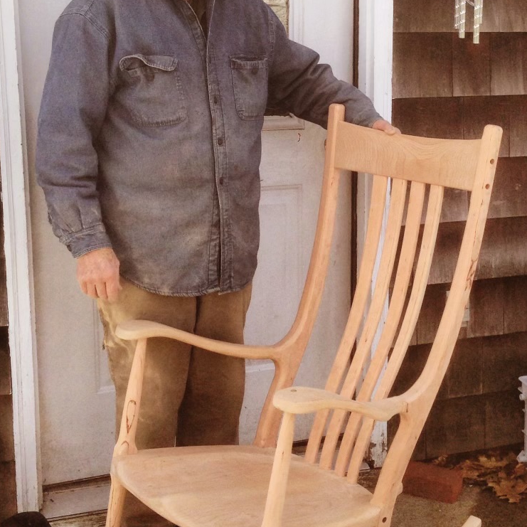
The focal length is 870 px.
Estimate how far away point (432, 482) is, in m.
2.559
